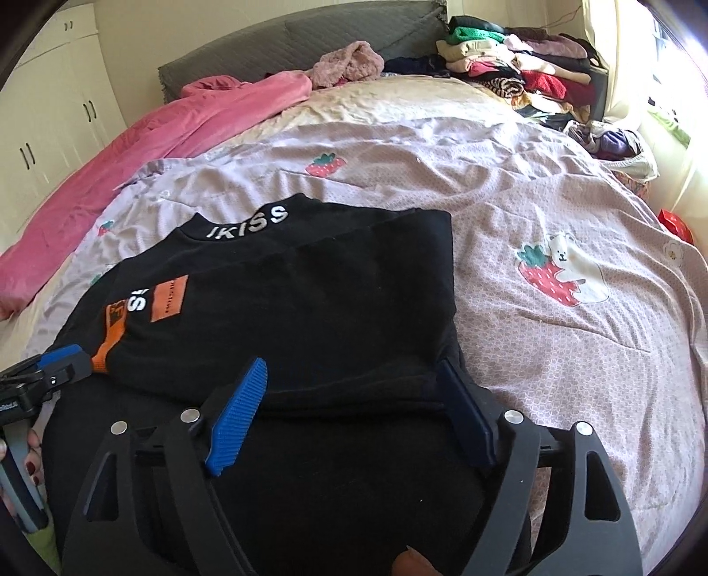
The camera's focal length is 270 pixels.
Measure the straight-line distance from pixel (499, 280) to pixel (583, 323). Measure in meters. Around 0.077 m, point to point.
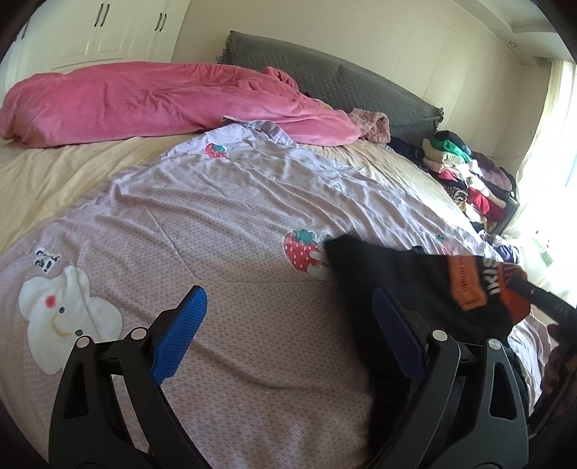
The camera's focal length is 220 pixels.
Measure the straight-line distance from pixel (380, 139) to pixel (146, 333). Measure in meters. Around 1.736 m, point to point.
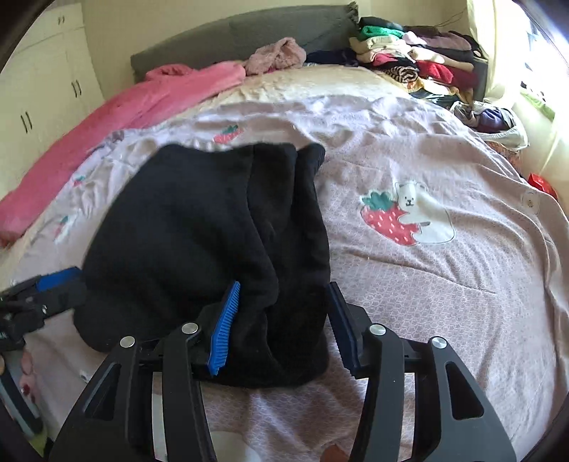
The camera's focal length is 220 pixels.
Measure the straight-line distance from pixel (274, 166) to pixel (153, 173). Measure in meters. Around 0.126 m, point to point.
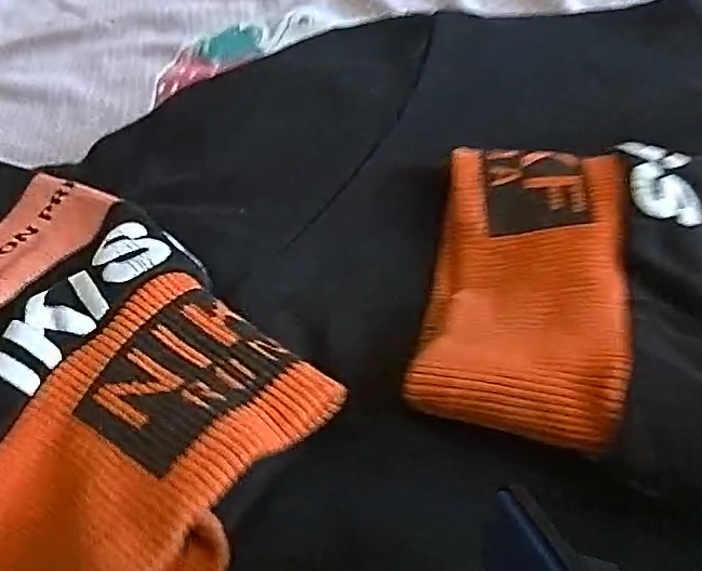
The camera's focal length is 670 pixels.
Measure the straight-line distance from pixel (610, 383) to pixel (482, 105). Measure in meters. Around 0.111 m, point to point.
